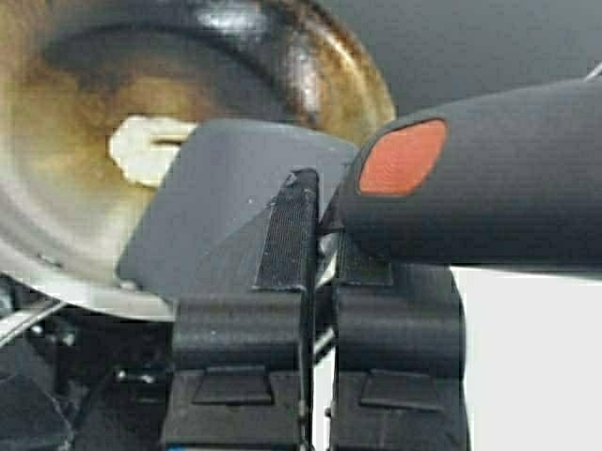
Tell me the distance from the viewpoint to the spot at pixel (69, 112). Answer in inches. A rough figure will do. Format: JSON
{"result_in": 11}
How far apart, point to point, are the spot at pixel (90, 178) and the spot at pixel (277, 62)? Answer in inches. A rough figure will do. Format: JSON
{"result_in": 4}
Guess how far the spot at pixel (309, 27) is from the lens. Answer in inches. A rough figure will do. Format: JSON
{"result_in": 12}
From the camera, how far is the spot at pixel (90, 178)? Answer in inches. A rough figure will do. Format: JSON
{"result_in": 10}
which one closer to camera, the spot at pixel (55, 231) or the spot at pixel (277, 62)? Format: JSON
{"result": "spot at pixel (55, 231)"}
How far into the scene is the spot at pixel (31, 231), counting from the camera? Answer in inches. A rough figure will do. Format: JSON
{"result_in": 9}
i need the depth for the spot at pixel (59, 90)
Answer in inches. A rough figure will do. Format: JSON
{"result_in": 11}
